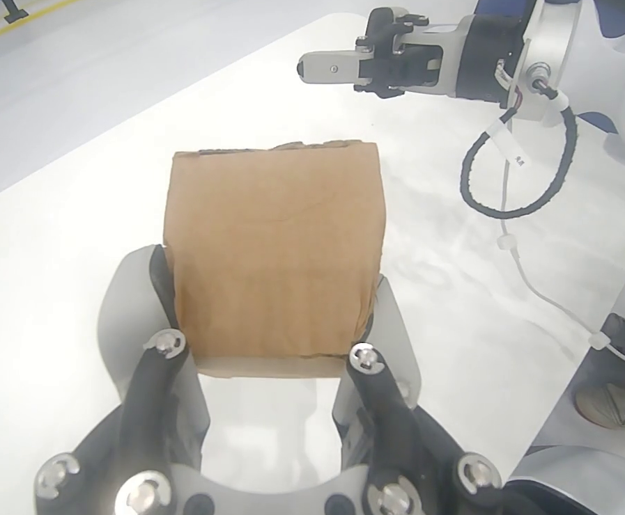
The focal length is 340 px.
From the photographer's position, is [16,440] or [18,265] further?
[18,265]

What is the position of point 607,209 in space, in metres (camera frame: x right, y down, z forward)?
(0.346, -0.056, 0.415)

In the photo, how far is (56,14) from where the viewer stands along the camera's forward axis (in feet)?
6.775

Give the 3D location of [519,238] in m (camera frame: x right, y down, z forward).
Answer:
(0.224, -0.020, 0.384)

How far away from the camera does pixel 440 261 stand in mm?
362

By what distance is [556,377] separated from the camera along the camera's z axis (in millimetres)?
304

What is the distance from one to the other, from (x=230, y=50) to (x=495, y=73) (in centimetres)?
195.2

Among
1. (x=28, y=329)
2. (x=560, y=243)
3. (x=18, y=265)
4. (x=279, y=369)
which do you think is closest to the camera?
(x=279, y=369)

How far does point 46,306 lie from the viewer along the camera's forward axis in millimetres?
308

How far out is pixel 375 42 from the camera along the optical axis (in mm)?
249

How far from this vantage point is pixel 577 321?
0.334 meters

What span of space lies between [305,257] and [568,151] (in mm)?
207

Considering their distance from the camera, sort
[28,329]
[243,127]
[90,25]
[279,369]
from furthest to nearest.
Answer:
[90,25]
[243,127]
[28,329]
[279,369]

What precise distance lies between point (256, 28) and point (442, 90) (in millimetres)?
2112

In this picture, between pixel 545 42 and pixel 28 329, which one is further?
pixel 28 329

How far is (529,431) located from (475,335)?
0.087m

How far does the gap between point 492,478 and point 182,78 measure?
1.998 m

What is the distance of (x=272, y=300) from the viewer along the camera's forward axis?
0.109 meters

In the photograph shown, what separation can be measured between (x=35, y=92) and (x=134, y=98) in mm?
606

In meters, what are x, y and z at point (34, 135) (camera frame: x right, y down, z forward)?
(-1.321, -0.592, 1.451)

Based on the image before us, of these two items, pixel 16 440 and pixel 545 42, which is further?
pixel 16 440

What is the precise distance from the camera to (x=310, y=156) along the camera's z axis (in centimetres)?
12.4

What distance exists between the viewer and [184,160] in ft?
0.406
